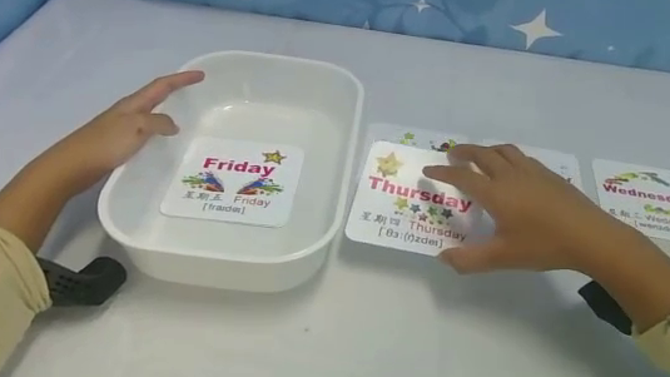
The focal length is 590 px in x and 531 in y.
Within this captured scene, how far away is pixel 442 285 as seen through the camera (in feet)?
1.50

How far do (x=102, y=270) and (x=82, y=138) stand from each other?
101mm

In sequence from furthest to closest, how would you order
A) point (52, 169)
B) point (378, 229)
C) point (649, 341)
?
point (378, 229), point (52, 169), point (649, 341)

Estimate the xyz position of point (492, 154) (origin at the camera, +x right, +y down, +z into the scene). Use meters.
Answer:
(0.117, -0.028, 0.432)

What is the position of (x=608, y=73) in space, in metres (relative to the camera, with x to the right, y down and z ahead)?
(0.326, -0.151, 0.667)

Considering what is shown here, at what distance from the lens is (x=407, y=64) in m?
0.64

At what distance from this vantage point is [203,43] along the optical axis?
0.66 meters

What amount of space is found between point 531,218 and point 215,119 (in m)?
0.30

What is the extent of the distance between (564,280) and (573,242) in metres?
0.11

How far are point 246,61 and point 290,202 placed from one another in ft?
0.55

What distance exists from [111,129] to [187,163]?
0.10 metres

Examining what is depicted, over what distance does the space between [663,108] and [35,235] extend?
0.62 metres

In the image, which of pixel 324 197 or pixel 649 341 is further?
pixel 324 197

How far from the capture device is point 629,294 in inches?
13.88

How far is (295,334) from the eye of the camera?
0.42 meters

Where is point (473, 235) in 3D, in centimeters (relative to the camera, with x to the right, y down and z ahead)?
(10.5, 3.9, 44.6)

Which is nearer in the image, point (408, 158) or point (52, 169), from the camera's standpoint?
point (52, 169)

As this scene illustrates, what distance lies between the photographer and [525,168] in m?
0.41

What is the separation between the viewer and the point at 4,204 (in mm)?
395

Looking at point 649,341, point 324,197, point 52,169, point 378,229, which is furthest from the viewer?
point 324,197

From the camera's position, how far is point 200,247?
448 mm

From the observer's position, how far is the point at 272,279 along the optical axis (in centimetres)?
44.3
